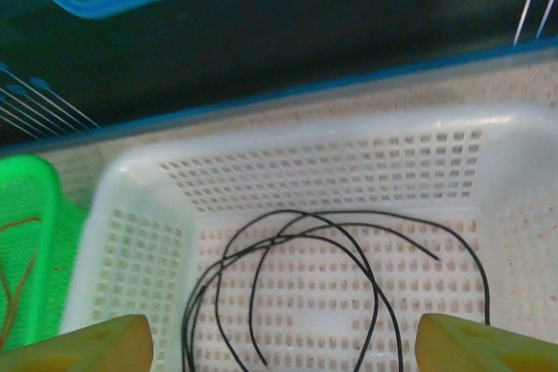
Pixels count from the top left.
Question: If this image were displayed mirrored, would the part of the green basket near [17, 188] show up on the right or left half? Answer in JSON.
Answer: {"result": "right"}

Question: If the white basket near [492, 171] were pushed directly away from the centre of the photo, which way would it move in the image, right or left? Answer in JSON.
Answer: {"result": "right"}

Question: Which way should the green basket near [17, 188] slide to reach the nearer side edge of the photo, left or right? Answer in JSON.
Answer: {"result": "left"}

